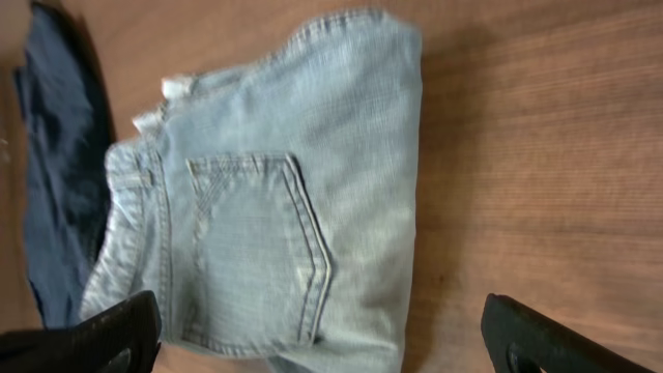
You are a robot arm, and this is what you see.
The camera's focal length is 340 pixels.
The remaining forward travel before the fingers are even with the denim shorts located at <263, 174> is 12cm.
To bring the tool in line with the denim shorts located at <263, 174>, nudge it left.
